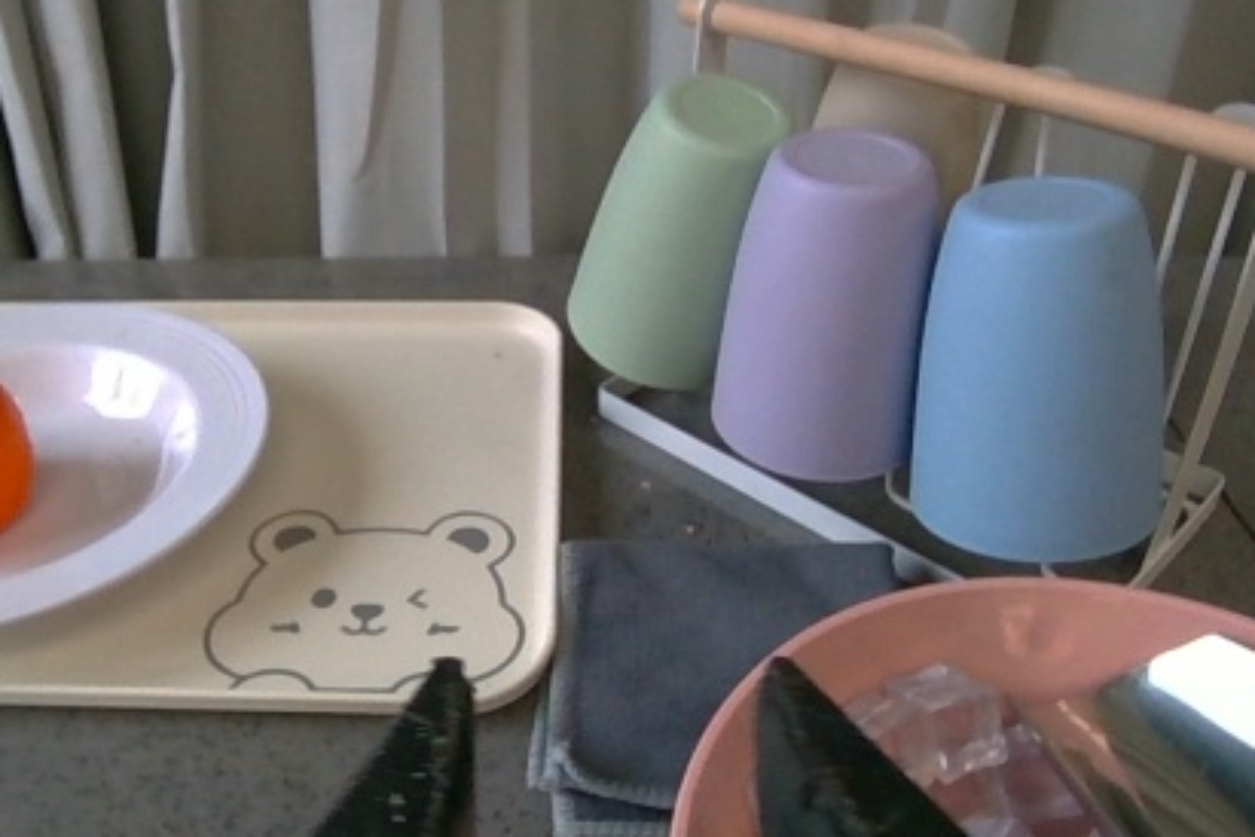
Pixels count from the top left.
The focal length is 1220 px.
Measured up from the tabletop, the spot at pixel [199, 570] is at 0 mm.
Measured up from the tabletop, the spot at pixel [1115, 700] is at 69 mm.
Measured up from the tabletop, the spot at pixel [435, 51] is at 124 mm.
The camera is 305 mm above the tabletop.
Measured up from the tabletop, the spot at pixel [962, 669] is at 74 mm.
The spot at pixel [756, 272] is 119 mm above the tabletop.
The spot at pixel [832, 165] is 157 mm above the tabletop.
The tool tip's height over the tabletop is 231 mm.
